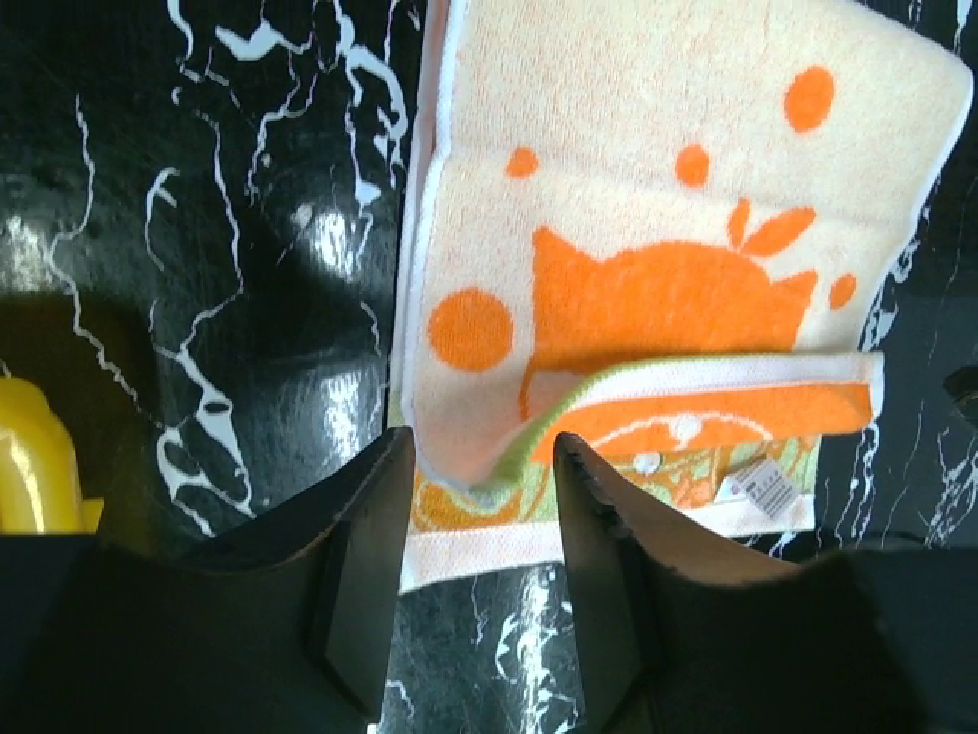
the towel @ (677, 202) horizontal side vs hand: Right.
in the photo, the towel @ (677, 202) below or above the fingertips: Above.
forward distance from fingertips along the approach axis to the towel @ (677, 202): 12 centimetres.
